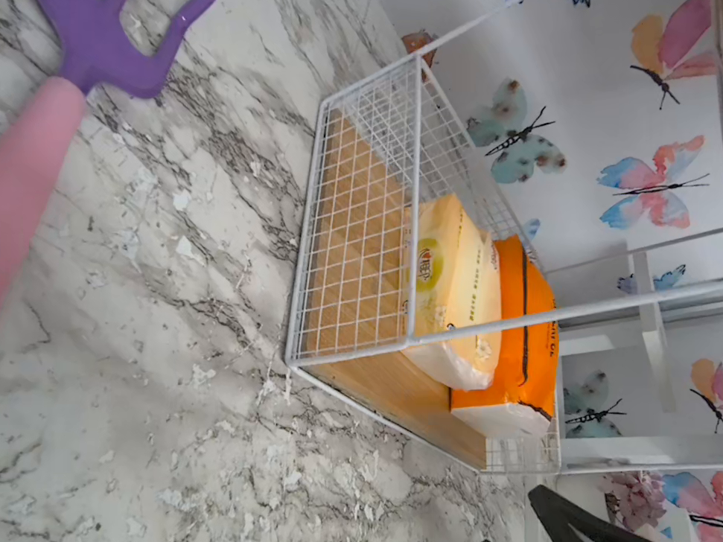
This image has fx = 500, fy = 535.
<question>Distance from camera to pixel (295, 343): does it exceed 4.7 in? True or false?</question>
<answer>true</answer>
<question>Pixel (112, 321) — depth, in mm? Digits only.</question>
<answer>203</answer>
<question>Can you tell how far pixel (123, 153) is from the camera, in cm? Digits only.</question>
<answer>22.5</answer>
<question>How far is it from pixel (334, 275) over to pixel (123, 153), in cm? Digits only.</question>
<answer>14.8</answer>
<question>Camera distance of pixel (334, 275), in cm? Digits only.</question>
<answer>32.9</answer>
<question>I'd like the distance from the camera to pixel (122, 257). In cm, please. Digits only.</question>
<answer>21.3</answer>
